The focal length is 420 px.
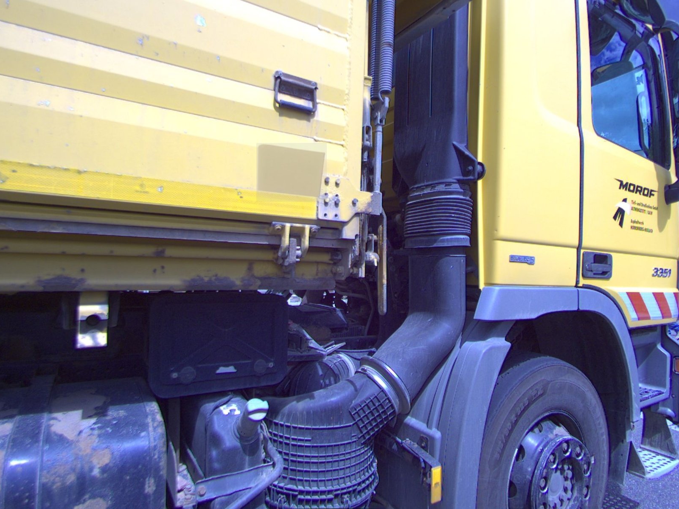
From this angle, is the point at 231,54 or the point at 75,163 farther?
the point at 75,163

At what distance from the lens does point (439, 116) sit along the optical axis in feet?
5.57

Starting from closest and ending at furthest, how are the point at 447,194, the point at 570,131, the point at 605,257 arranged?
the point at 447,194 → the point at 570,131 → the point at 605,257

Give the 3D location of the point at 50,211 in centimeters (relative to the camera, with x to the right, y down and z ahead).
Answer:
(-80, -12, 115)

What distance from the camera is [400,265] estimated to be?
6.01ft

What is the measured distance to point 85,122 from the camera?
1178 mm

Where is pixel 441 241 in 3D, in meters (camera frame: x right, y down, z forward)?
(0.41, -0.05, 1.68)

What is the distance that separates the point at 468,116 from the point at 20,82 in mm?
1404

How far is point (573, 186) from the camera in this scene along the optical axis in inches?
73.2

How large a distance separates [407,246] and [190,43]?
3.79ft

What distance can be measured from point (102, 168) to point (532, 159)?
1.48m

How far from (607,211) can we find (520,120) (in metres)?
0.79

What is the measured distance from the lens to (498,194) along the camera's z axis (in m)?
1.46

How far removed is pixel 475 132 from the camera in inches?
63.3

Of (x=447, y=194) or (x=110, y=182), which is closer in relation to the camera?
(x=110, y=182)

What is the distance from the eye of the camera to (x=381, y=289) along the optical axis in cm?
216

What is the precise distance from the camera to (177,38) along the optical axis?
3.29 feet

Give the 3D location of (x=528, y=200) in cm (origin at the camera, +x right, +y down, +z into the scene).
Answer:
(74, -20, 164)

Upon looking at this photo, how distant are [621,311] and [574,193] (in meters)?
0.86

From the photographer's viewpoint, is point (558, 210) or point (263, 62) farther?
point (558, 210)

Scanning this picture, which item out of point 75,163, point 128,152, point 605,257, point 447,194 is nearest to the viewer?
point 75,163

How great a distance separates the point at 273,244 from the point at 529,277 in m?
1.00

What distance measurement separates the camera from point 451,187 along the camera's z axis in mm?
1587
